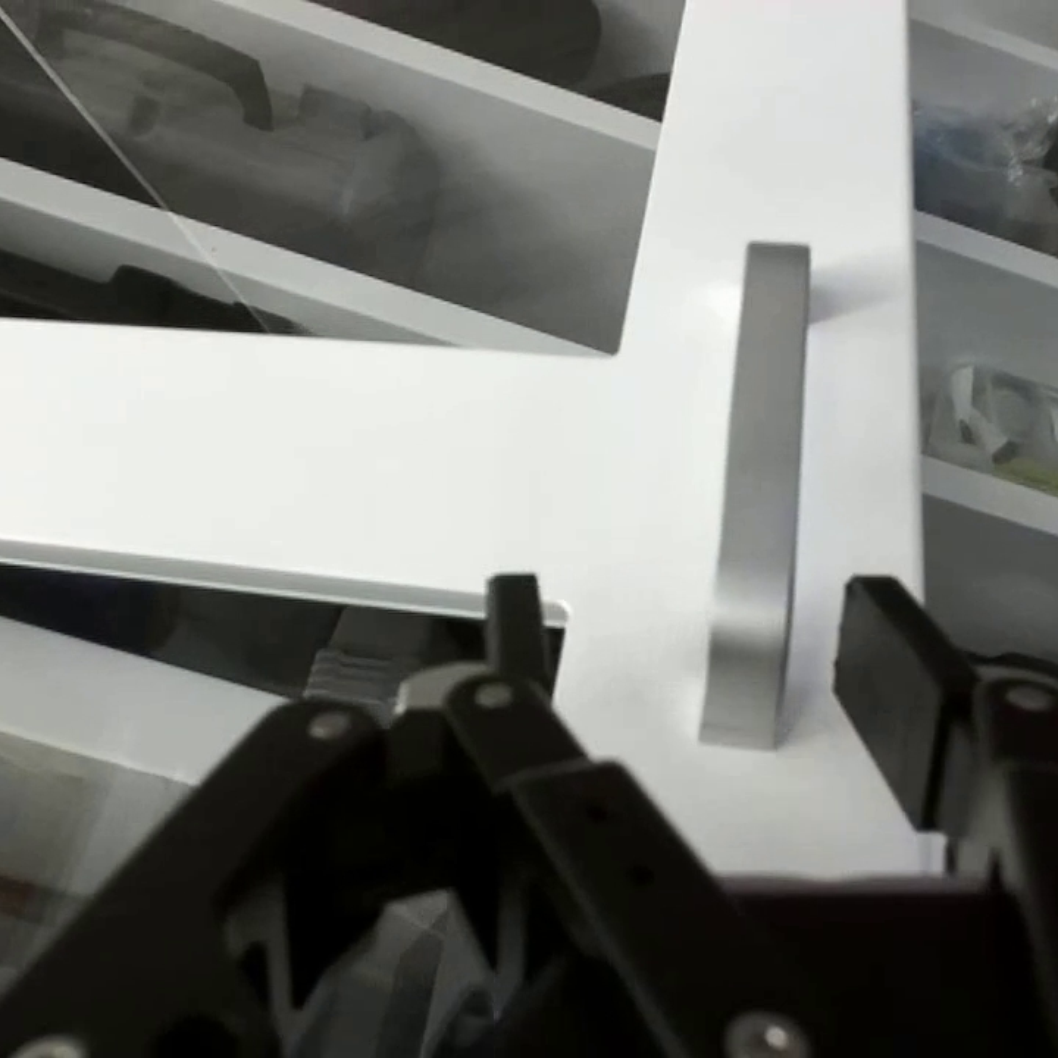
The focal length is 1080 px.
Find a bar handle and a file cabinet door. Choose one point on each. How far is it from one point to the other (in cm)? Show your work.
Bar handle: pixel (766, 492), depth: about 18.0 cm
File cabinet door: pixel (171, 443), depth: about 22.9 cm
Difference in the image plane: about 11.5 cm
Depth difference = 22.9 - 18.0 = 4.9 cm
Straight-line distance = sqrt(difference in the image plane^2 + depth difference^2) = sqrt(11.5^2 + 4.9^2) = 12.5 cm
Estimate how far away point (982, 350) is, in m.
0.755
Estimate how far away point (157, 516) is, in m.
0.218
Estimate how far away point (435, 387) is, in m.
0.234
